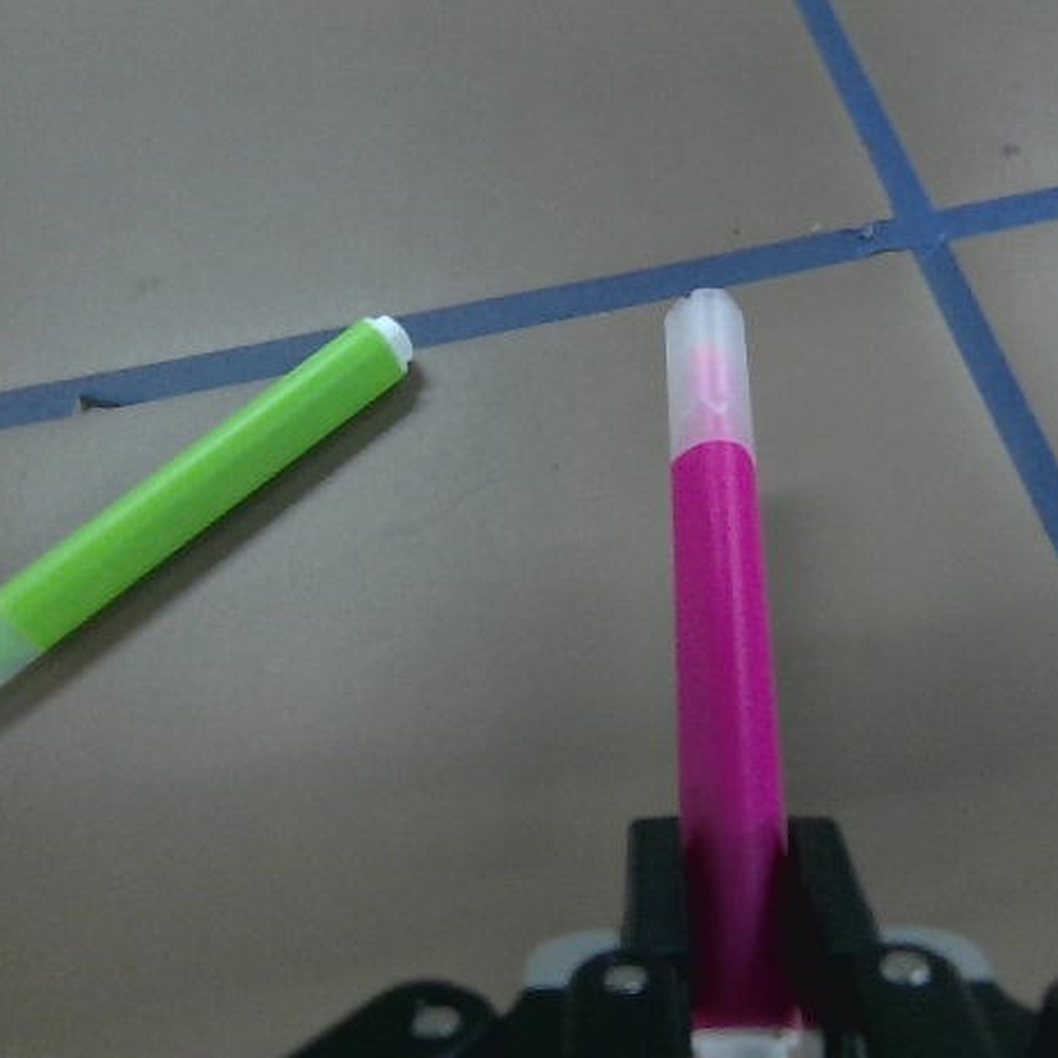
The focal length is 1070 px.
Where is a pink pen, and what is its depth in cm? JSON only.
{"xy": [733, 823], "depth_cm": 14.7}
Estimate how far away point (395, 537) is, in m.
0.228
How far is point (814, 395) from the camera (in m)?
0.247
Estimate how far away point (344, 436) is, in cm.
23.9
